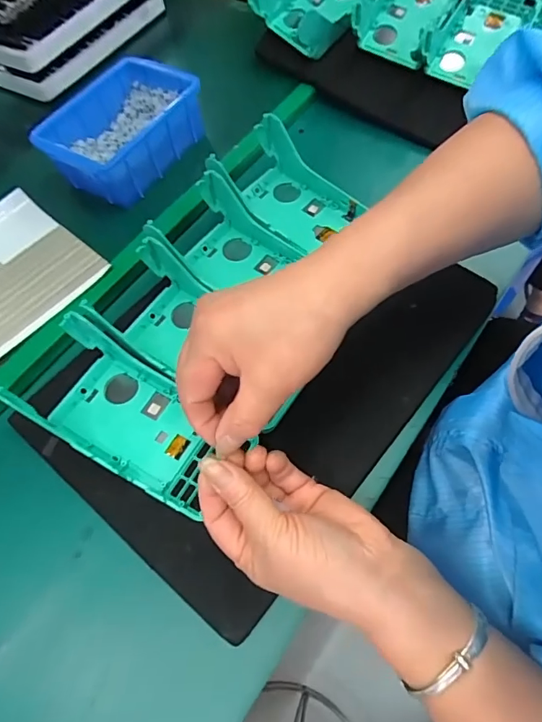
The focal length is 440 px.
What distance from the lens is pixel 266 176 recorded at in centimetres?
45.0

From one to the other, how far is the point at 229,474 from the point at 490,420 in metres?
0.20

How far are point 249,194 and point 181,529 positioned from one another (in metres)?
0.31

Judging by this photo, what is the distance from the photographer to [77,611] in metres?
0.38

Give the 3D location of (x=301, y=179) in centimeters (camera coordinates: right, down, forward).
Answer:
(3.2, -17.4, 44.1)

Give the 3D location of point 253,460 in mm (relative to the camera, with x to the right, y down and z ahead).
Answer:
(-10, 60, 259)

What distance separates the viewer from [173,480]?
1.050 ft

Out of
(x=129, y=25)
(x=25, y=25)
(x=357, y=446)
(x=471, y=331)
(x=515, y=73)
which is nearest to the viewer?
(x=515, y=73)

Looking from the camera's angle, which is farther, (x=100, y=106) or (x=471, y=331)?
(x=100, y=106)

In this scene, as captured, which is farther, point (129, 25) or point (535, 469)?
point (129, 25)

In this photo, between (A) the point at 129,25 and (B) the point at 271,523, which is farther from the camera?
(A) the point at 129,25

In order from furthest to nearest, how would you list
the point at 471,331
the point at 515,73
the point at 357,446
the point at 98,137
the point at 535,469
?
the point at 98,137
the point at 471,331
the point at 357,446
the point at 515,73
the point at 535,469

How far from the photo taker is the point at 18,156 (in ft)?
1.73

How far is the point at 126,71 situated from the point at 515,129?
404 millimetres

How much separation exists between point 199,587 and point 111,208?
0.35m

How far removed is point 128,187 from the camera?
43.8 cm

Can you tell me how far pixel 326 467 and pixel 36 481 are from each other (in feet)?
0.82

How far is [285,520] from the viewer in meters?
0.24

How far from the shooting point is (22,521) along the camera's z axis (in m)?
0.38

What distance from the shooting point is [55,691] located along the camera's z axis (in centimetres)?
34.3

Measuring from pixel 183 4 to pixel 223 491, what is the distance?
0.68m

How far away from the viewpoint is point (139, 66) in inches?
18.96

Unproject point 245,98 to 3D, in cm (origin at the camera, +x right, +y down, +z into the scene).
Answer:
(-3.0, -34.4, 61.3)
